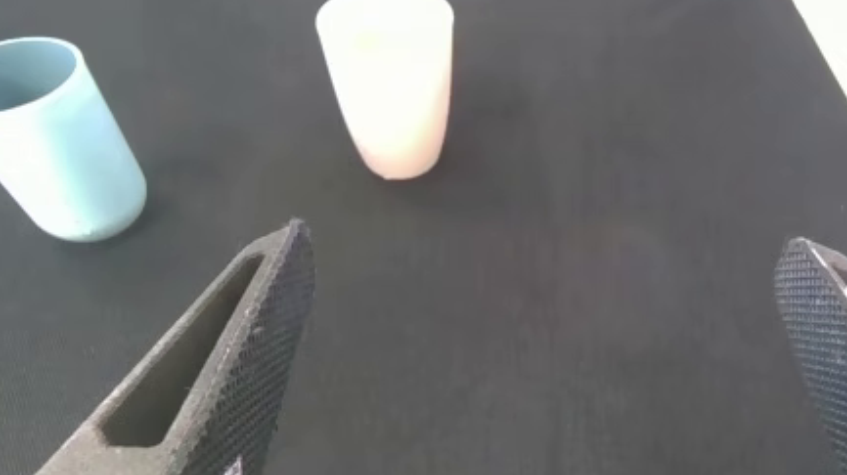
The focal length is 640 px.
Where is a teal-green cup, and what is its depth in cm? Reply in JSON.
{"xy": [40, 135], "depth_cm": 34.6}
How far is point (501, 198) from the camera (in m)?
0.448
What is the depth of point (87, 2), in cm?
62.7
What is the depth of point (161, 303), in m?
0.406
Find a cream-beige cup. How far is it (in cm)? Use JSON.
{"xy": [390, 75], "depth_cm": 38.1}
